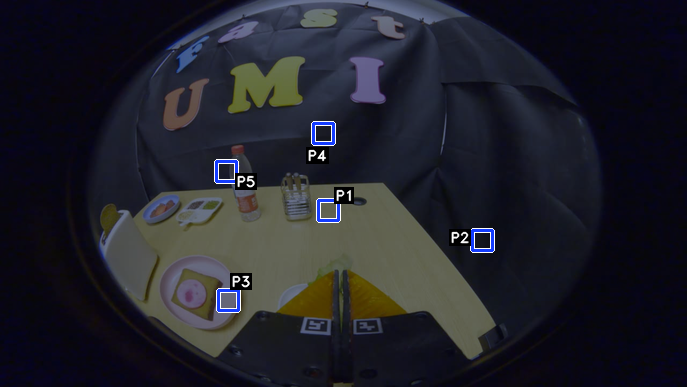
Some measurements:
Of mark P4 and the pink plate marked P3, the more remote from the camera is mark P4.
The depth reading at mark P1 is 534 millimeters.
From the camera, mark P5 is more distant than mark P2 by 128 millimeters.
